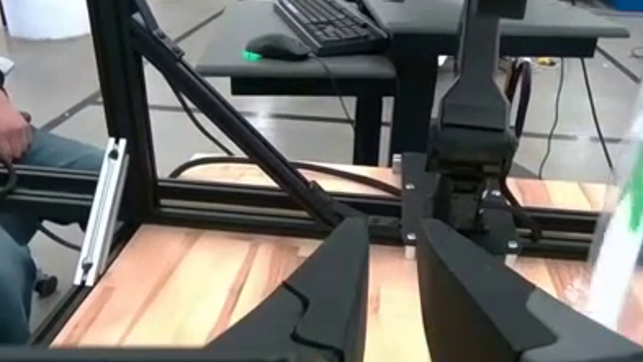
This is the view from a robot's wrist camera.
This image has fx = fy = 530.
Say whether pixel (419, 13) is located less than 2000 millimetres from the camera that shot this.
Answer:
Yes
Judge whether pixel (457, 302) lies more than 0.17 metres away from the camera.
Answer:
No
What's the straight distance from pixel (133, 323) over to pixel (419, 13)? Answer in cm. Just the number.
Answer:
75.8
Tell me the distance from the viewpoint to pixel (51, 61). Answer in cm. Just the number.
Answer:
354.9
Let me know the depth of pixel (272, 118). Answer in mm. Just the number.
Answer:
2956
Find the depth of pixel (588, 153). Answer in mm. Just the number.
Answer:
2709
